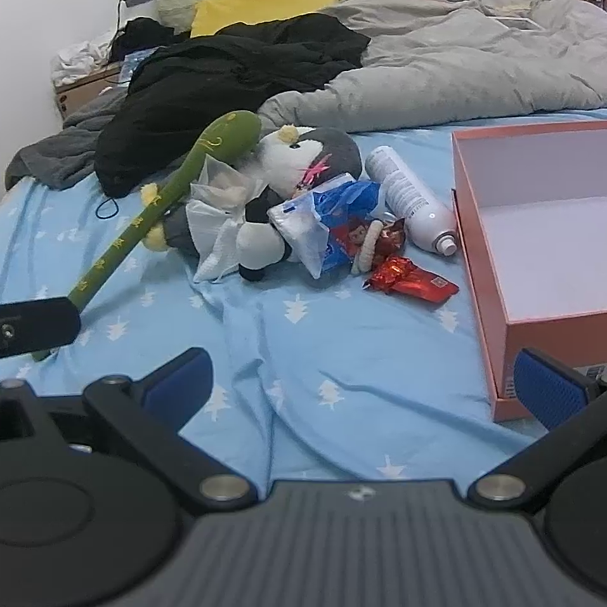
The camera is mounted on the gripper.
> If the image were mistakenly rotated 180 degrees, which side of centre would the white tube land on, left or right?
left
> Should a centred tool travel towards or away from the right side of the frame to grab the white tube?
towards
